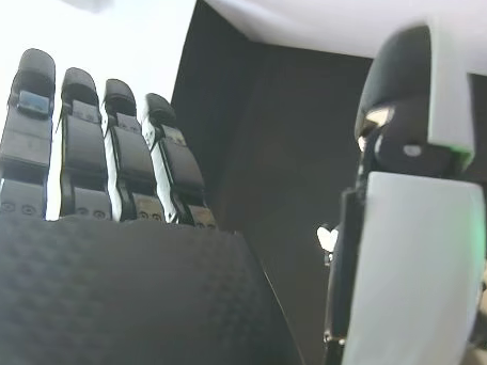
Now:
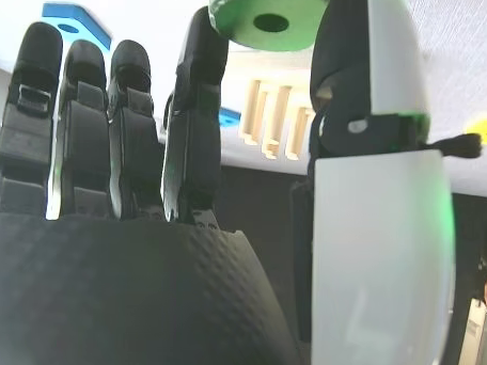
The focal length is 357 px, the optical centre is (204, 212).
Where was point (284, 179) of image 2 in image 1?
[330, 60]
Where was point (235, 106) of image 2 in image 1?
out of view
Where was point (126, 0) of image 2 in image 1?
out of view
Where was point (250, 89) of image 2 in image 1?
out of view
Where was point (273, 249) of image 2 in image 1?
[310, 132]
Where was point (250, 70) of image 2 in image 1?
out of view
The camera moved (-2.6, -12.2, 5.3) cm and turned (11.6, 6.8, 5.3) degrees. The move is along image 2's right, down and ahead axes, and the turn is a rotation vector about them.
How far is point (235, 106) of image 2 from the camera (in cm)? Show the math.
Match in image 1: out of view, so can't triangulate
Depth by eye ~ 36.2 cm
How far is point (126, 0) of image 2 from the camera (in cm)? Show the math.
Match in image 1: out of view, so can't triangulate
Depth by eye ~ 19.7 cm
